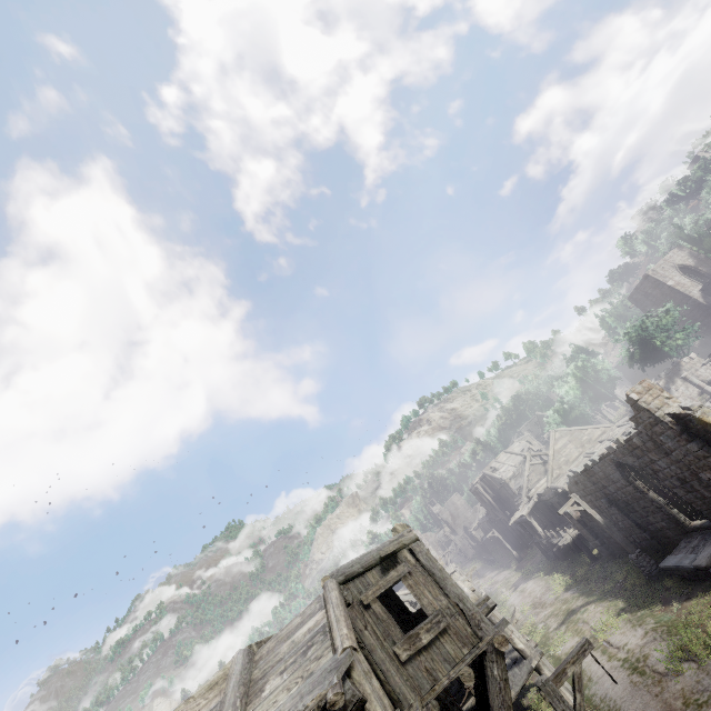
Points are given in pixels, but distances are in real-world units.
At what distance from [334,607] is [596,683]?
47.0 feet

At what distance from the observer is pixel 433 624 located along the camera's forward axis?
809 cm

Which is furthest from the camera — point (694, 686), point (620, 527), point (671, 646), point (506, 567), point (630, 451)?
point (506, 567)

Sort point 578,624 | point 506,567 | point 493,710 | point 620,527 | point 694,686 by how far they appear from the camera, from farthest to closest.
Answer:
point 506,567 > point 620,527 > point 578,624 > point 694,686 > point 493,710

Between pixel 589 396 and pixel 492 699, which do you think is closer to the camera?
pixel 492 699

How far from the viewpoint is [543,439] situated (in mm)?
61594

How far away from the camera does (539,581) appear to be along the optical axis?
105ft

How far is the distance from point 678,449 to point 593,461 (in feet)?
18.6

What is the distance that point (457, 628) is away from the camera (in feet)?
26.5

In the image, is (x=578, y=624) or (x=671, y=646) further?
(x=578, y=624)

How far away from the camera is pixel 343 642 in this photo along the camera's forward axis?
6465mm

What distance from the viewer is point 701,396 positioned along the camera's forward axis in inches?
1110

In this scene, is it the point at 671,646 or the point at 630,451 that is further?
the point at 630,451

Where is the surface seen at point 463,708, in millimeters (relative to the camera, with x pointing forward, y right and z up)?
(15227, 4639, -15108)

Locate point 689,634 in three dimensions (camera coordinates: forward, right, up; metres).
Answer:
(11.95, 11.22, -9.39)

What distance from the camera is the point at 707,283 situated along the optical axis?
3388 cm

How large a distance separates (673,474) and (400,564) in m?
14.8

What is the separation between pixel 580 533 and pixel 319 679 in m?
29.3

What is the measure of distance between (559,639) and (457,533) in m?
63.6

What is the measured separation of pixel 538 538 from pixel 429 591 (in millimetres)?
33425

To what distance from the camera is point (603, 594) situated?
20.3 m

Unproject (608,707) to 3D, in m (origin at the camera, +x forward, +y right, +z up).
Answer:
(12.78, 9.09, -12.64)

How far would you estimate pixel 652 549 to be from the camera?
1961 centimetres
